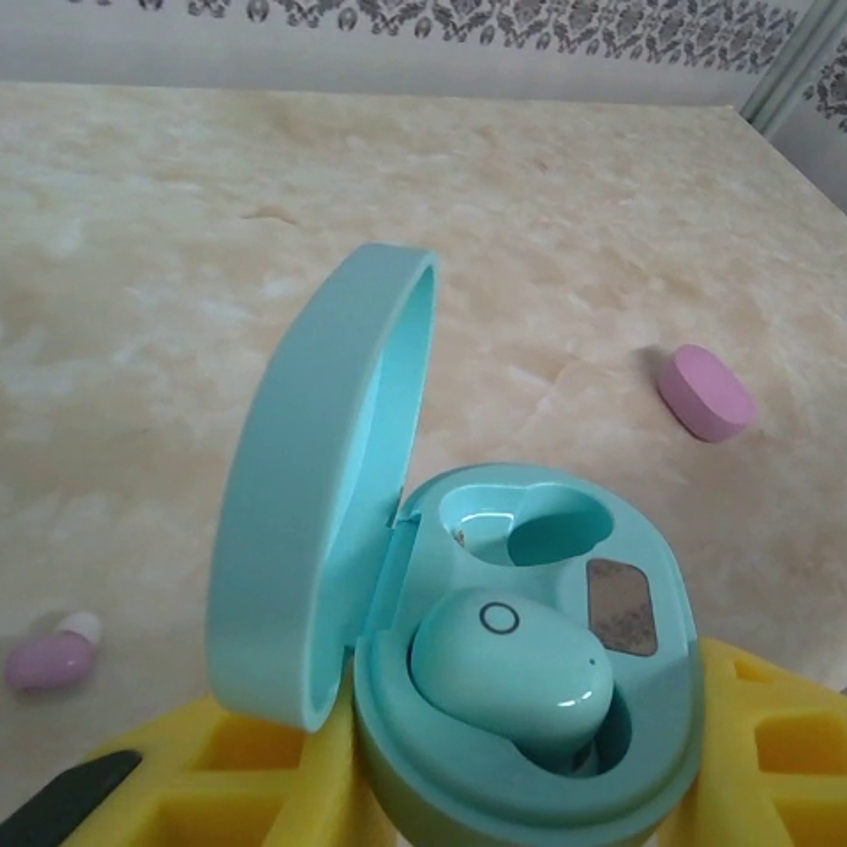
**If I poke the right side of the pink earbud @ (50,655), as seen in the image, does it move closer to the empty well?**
No

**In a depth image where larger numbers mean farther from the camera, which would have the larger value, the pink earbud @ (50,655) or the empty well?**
The pink earbud

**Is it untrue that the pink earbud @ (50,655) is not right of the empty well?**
No

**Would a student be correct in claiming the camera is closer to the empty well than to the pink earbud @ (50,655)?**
Yes

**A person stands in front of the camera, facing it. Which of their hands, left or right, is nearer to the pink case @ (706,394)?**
Left

